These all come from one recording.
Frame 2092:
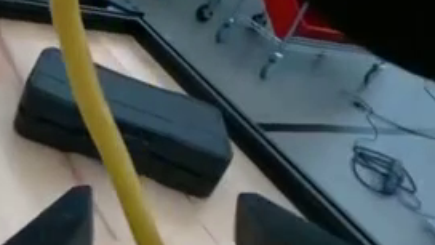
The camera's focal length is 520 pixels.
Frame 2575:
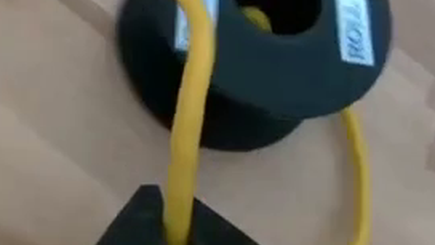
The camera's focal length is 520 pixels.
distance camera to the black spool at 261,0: 15 cm
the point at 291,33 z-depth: 14 cm
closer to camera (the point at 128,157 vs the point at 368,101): the point at 128,157
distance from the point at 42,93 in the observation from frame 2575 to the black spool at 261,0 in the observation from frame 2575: 6 cm
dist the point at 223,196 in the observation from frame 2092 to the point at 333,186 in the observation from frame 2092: 196 cm
